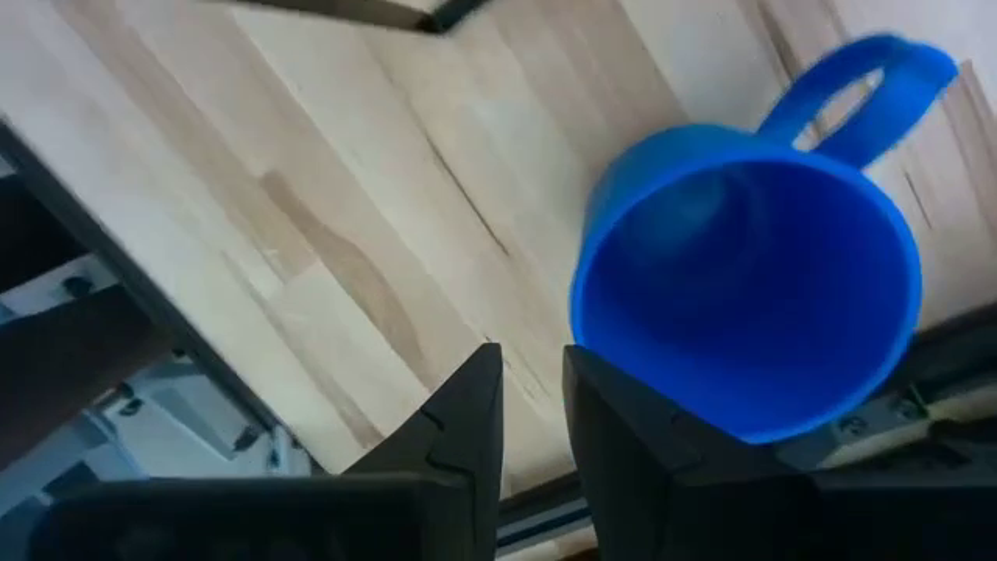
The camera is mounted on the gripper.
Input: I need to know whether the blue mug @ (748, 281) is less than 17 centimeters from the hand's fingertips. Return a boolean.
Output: True
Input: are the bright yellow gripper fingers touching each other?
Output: The gripper fingers are black, not yellow, and there's a gap between their tips.
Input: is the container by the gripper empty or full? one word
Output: Empty
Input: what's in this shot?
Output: A blue mug sits on a pale wooden surface with dark metal edging, with black gripper fingers in the foreground.
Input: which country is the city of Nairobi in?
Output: Nairobi is in Kenya.
